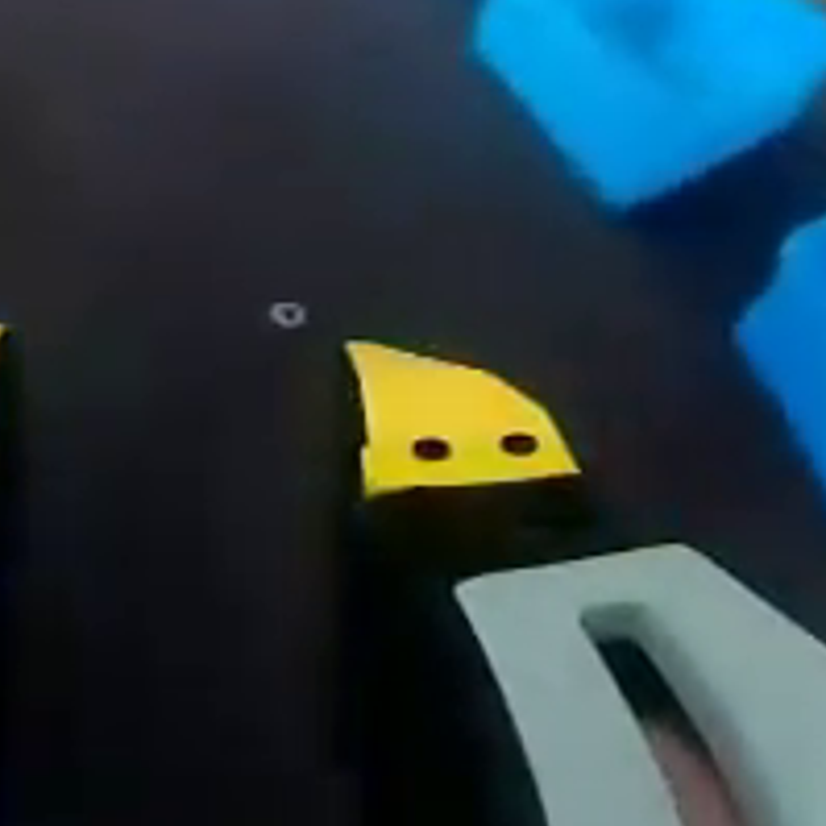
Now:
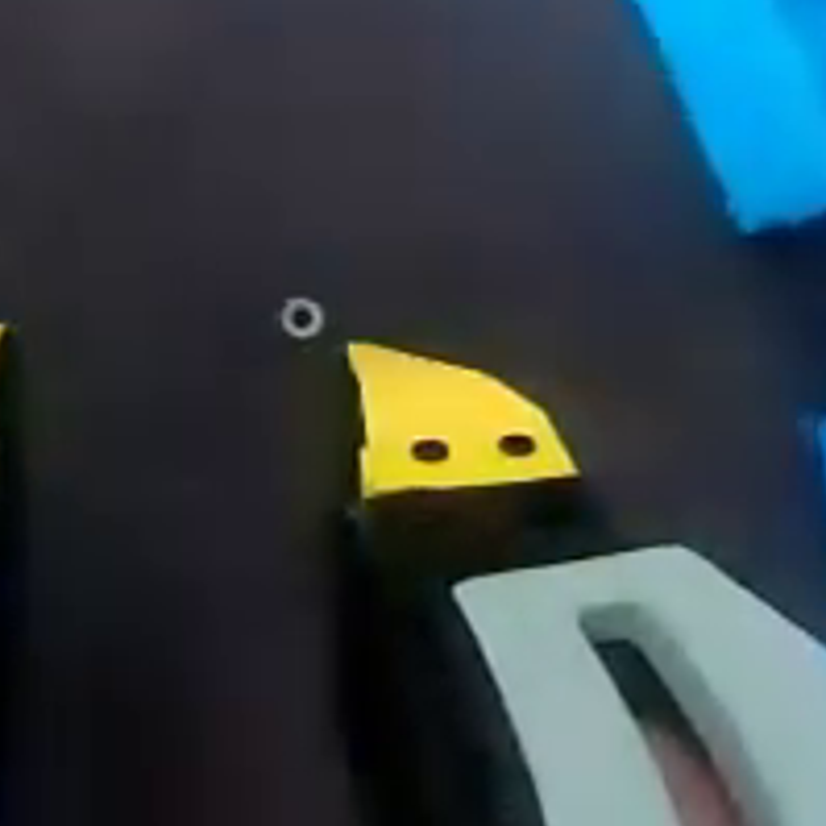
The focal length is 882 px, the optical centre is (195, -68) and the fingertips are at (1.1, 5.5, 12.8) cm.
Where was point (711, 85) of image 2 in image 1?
[565, 111]
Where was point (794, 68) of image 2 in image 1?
[634, 84]
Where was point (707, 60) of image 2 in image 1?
[557, 94]
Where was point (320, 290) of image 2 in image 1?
[300, 297]
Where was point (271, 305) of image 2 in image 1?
[260, 307]
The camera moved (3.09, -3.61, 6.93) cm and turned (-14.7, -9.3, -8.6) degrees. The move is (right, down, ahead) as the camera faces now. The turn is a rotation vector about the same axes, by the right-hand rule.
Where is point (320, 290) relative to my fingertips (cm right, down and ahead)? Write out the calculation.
Same point in image 1: (300, 297)
Lens distortion: significant, but it mostly cancels in the depth
Without the rotation = (300, 297) rotated by (14.7, 9.3, 8.6) degrees = (399, 80)
Disparity in y = 80 - 290 = -210 px
Pixels from centre = 80 - (-68) = 148 px
Depth = (focal length * move down - pixels from centre * move ahead) / disparity = (882 * (-3.61) - 148 * 6.93) / (-210) = (-3184.02 - 1025.64) / (-210) = -4209.66 / (-210) = 20.0 cm
Right of the camera: about 3.0 cm
Down from the camera: about 8.7 cm
From the fingertips = (right, down, depth) - fingertips = (3.0, 8.7, 20.0) - (1.1, 5.5, 12.8) = (1.9, 3.2, 7.2) cm
Would closing now pinch that exact spot? no
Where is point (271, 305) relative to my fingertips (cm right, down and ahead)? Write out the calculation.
Same point in image 1: (260, 307)
Lens distortion: significant, but it mostly cancels in the depth
Without the rotation = (260, 307) rotated by (14.7, 9.3, 8.6) degrees = (359, 82)
Disparity in y = 82 - 305 = -223 px
Pixels from centre = 82 - (-68) = 150 px
Depth = (focal length * move down - pixels from centre * move ahead) / disparity = (882 * (-3.61) - 150 * 6.93) / (-223) = (-3184.02 - 1039.5) / (-223) = -4223.52 / (-223) = 18.9 cm
Right of the camera: about 1.7 cm
Down from the camera: about 8.5 cm
From the fingertips = (right, down, depth) - fingertips = (1.7, 8.5, 18.9) - (1.1, 5.5, 12.8) = (0.6, 3.0, 6.1) cm
Would closing now pinch that exact spot? no
